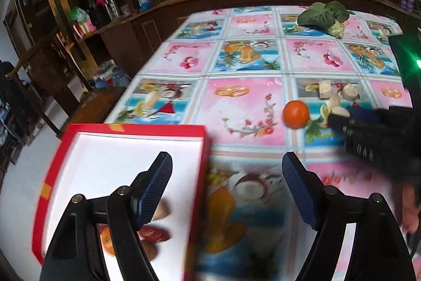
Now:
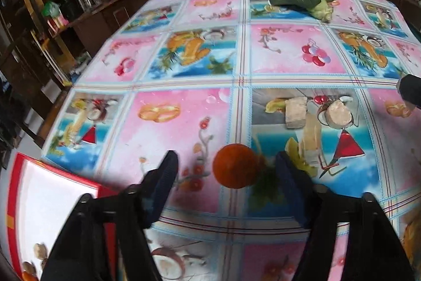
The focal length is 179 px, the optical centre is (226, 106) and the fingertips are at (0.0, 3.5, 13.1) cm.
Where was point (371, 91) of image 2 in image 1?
[371, 81]
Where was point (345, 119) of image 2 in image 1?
[354, 93]
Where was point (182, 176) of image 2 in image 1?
[258, 126]
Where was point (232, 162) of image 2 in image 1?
[296, 108]
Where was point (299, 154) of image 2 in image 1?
[329, 113]
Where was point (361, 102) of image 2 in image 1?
[364, 87]
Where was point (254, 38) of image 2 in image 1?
[290, 48]
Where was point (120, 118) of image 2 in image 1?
[198, 95]
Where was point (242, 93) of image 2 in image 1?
[289, 80]
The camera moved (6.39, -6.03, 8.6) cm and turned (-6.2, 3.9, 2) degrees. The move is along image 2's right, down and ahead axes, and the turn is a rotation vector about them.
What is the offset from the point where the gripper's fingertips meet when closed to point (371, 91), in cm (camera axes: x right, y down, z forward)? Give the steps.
Same point in image 1: (371, 81)
Lens distortion: too large to triangulate
Estimated depth ~ 16.5 cm
Right of the camera ~ 17.7 cm
Down from the camera ~ -1.9 cm
Offset = (right, down, depth) - fingertips = (17.7, -1.9, 16.5) - (0.0, 3.5, 13.1) = (17.7, -5.4, 3.4) cm
Would closing now pinch that exact spot? no
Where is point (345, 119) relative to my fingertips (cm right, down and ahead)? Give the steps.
Same point in image 1: (354, 93)
Lens distortion: too large to triangulate
Estimated depth ~ 13.8 cm
Right of the camera ~ 10.9 cm
Down from the camera ~ 1.2 cm
Offset = (right, down, depth) - fingertips = (10.9, 1.2, 13.8) - (0.0, 3.5, 13.1) = (10.9, -2.3, 0.7) cm
Would closing now pinch that exact spot? no
